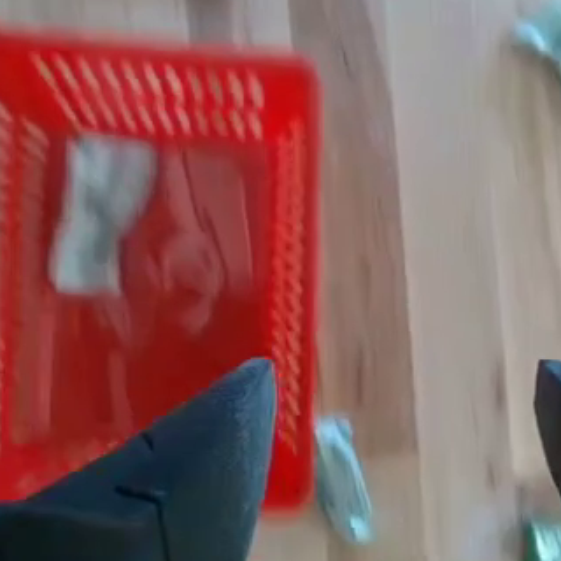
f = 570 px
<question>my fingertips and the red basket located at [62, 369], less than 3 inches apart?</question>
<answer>No</answer>
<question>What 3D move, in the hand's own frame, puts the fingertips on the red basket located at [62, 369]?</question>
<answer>Left by 5.0 inches, down by 2.2 inches, forward by 4.0 inches</answer>
